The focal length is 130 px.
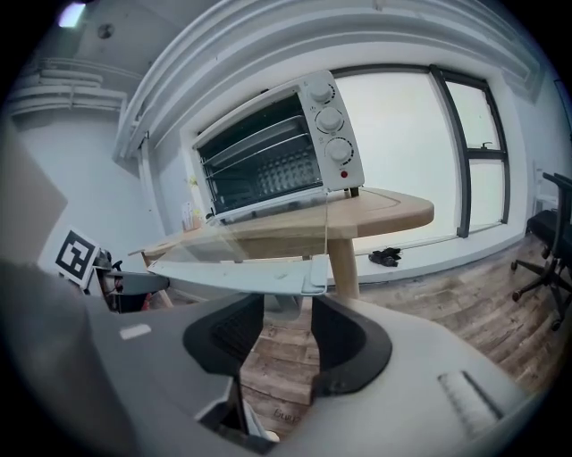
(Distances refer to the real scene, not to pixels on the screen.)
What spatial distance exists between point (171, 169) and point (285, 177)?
1.597 m

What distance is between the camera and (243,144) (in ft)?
0.936

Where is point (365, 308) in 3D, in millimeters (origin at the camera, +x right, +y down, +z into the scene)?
(46, 49, 66)

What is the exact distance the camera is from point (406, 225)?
103mm

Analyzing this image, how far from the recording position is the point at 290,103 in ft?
0.782

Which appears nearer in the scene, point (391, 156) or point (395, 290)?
point (395, 290)

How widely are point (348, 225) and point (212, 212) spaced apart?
0.374m

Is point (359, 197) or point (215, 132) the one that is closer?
point (359, 197)

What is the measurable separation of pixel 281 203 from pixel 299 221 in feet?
0.417

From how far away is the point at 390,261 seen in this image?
2.862 ft

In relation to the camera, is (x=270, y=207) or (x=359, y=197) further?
(x=270, y=207)

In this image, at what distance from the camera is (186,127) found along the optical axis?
1.040 meters

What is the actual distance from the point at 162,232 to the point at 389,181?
8.183ft

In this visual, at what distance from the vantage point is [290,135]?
0.899 ft

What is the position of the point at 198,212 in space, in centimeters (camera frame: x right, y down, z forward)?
(-45.9, -6.6, 61.8)

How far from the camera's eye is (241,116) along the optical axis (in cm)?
25.5

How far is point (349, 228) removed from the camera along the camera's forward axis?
0.403 ft

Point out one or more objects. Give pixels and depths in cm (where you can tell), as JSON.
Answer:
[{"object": "toaster oven", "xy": [269, 153]}, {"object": "lowered glass door", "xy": [234, 270]}, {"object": "wooden table", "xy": [393, 213], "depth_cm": 11.2}]
